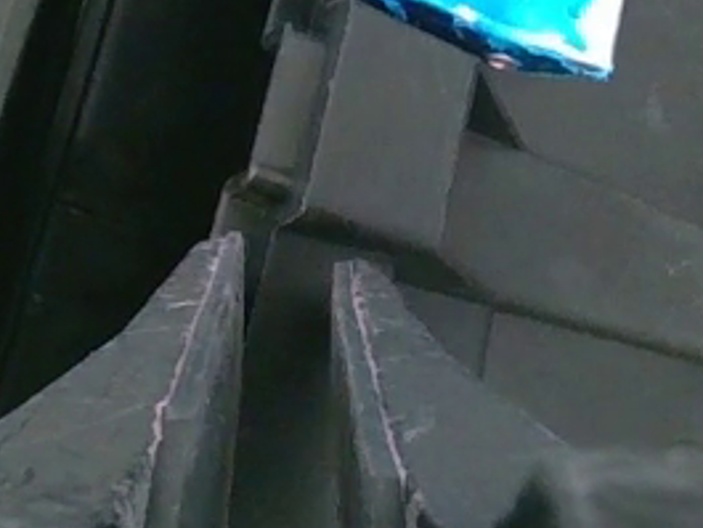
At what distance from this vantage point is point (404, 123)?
14.4cm

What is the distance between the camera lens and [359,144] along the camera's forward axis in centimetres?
14.2

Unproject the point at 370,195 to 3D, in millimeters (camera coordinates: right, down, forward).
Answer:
(2, -9, 143)

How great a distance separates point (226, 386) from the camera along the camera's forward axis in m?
0.134

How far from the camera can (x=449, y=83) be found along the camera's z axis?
0.478ft

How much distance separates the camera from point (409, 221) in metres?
0.146

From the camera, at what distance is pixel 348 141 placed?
14.1cm

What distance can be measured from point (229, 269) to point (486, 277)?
44mm

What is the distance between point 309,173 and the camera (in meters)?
0.141

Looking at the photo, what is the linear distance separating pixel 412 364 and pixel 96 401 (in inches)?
1.11

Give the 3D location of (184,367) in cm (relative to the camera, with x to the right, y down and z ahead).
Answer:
(-1.5, 0.9, 10.4)

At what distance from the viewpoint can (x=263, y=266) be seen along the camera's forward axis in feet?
0.486

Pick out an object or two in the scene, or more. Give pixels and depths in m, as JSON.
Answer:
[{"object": "black rib", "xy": [370, 120], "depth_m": 0.142}]
